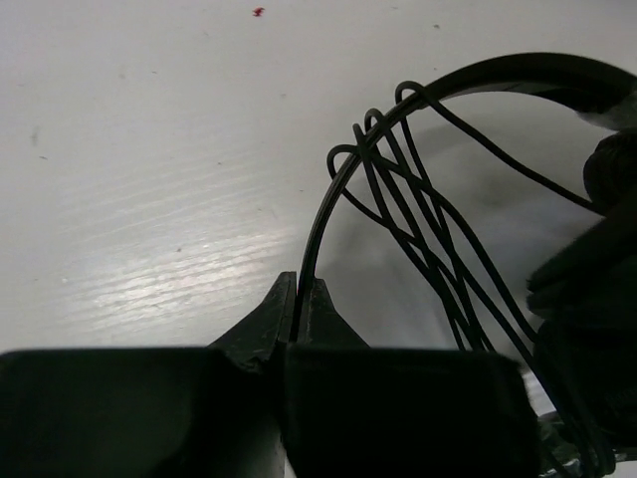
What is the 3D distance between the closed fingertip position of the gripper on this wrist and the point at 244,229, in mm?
54

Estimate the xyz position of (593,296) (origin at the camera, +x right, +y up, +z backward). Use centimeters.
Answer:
(6.2, -1.2, -8.8)

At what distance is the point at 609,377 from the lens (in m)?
0.144

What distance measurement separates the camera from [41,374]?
0.107ft

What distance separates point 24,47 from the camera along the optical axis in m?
0.187

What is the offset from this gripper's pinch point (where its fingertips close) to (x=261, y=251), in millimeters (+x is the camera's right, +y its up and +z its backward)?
(-21, 12, -38)

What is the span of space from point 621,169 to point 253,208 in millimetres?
151

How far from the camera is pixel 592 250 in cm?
8.9

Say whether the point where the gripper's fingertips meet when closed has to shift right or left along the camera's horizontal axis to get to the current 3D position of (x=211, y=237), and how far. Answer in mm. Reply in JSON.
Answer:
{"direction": "left", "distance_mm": 45}

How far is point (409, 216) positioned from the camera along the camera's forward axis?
183 millimetres

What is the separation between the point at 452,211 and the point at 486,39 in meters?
0.096

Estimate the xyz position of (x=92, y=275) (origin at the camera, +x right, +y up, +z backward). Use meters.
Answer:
(-0.106, -0.015, -0.182)

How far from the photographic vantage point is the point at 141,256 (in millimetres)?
184

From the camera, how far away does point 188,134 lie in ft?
0.621

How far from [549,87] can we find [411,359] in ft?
0.417

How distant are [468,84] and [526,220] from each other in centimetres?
10.0

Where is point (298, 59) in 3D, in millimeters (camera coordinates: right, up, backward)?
(-10, 92, -195)

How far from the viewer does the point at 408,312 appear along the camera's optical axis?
0.190 metres

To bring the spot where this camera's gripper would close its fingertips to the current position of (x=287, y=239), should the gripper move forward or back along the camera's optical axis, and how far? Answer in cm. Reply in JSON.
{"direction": "forward", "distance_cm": 4.0}

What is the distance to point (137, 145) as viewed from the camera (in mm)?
187

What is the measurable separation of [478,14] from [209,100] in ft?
0.481

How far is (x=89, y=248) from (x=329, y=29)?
0.524 feet
